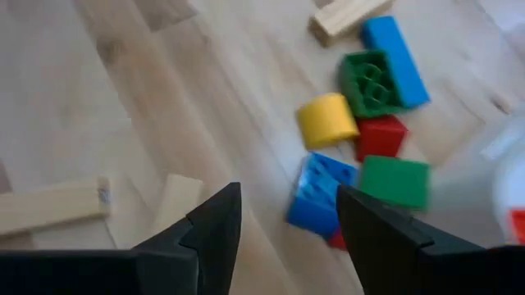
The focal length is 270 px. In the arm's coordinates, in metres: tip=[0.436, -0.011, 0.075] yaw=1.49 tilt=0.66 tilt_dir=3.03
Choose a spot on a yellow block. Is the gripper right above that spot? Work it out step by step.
Yellow block: at (325, 118)
Going straight down, the gripper lands at: (278, 208)
Error right in the picture ~ 0.030 m
Error up in the picture ~ 0.058 m
Picture right, in the arm's axes = (cos(yaw), sin(yaw)) = (cos(1.49), sin(1.49)) = (0.081, 0.997)
Picture up, in the arm's axes = (-sin(yaw), cos(yaw)) = (-0.997, 0.081)
Move = error right * picture right + error up * picture up = 0.030 * (0.081, 0.997) + 0.058 * (-0.997, 0.081) = (-0.055, 0.035) m
Goal = tip + move = (0.436, -0.011) + (-0.055, 0.035) = (0.381, 0.024) m
Length of the move = sqrt((-0.055)**2 + 0.035**2) = 0.065 m
Lined up (within 0.02 m)? 0.065 >= 0.02, so no
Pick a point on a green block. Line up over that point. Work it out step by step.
Green block: at (394, 177)
Going straight down, the gripper lands at: (278, 208)
Error right in the picture ~ 0.076 m
Error up in the picture ~ 0.019 m
Picture right, in the arm's axes = (cos(yaw), sin(yaw)) = (cos(1.49), sin(1.49)) = (0.081, 0.997)
Picture up, in the arm's axes = (-sin(yaw), cos(yaw)) = (-0.997, 0.081)
Move = error right * picture right + error up * picture up = 0.076 * (0.081, 0.997) + 0.019 * (-0.997, 0.081) = (-0.013, 0.077) m
Goal = tip + move = (0.436, -0.011) + (-0.013, 0.077) = (0.423, 0.066) m
Length of the move = sqrt((-0.013)**2 + 0.077**2) = 0.078 m
Lined up already (within 0.02 m)? 0.078 >= 0.02, so no
